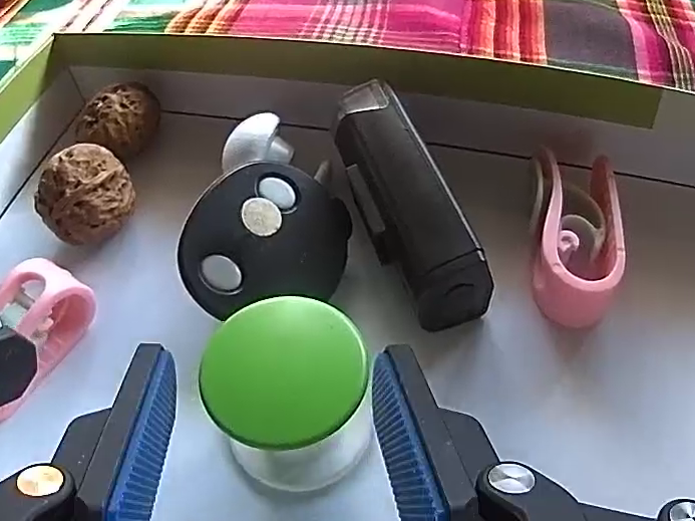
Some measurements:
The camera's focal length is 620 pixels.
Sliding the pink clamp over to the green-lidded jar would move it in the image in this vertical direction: down.
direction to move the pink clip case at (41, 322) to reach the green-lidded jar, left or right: right
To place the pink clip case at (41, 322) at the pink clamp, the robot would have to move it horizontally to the right in the image.
